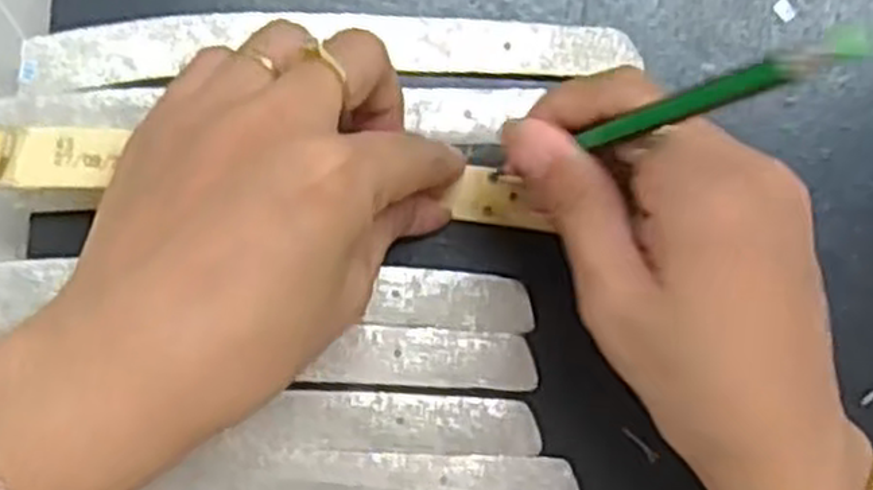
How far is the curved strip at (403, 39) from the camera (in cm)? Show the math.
Opposite edges: (21, 55), (632, 39)
Real span ≈ 19.8 cm
Apparent span = sqrt((632 - 21)^2 + (55 - 39)^2) = 611 px
Focal length ≈ 990 px
Distance = focal length * real span / apparent span = 990 * 19.8 / 611 = 32.1 cm
